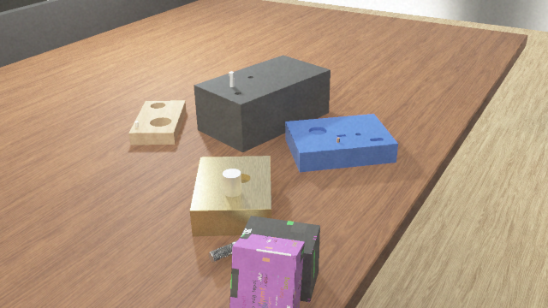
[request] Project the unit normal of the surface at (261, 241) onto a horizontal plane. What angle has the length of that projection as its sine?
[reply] About 18°.
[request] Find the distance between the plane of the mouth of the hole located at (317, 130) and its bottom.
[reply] About 0.5 centimeters.
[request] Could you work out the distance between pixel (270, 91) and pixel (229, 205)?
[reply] About 24.3 centimeters.
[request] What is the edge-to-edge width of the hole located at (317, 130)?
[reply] About 2.6 centimeters.
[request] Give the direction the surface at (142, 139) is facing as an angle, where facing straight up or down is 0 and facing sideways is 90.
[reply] About 90°.
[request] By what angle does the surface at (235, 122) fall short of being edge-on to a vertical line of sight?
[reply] About 0°.
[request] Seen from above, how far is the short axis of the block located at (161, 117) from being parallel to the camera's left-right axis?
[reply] About 1°.
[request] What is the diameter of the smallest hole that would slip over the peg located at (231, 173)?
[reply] About 2.1 centimeters.
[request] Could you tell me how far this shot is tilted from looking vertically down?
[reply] About 61°.
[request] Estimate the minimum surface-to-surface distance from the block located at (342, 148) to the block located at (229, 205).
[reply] About 4.3 centimeters.
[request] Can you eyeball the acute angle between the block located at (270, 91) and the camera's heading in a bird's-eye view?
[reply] About 46°.
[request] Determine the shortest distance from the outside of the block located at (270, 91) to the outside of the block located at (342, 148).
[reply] About 1.5 centimeters.
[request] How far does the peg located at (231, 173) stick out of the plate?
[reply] About 2.6 centimeters.
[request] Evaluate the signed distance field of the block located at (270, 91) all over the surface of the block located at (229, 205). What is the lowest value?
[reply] About 7.5 centimeters.
